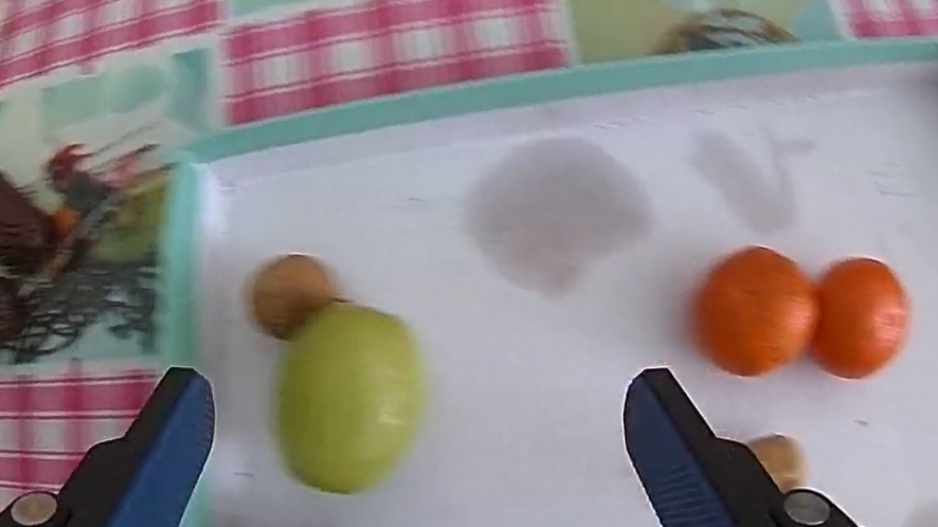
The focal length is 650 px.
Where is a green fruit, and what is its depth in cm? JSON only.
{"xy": [349, 388], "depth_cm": 15.1}
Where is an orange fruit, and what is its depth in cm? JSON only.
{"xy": [755, 303], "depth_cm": 15.2}
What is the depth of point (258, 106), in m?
0.224
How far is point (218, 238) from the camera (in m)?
0.203
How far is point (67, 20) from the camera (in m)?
0.246
